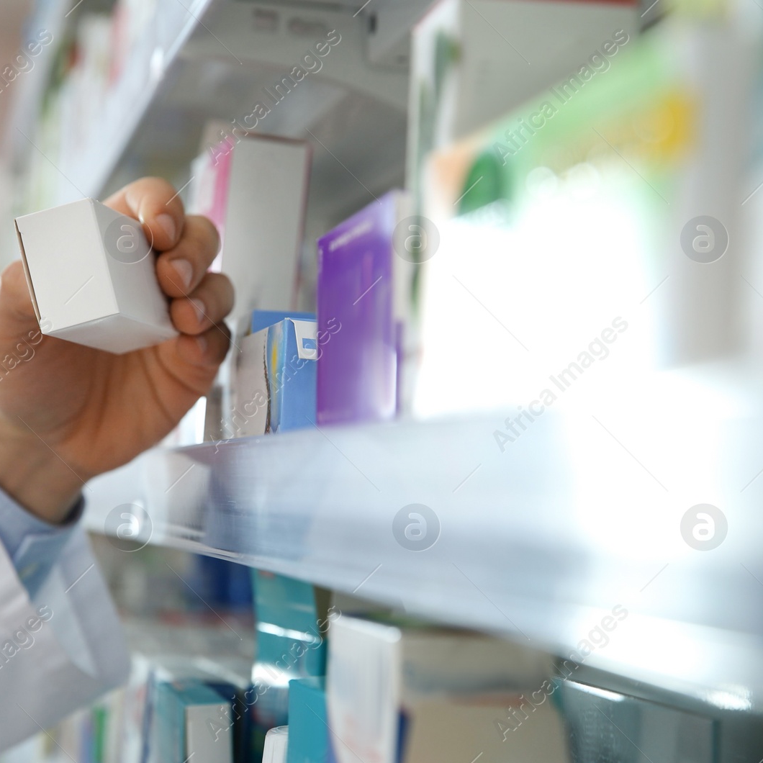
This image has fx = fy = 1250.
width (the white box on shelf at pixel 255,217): 5.9 cm
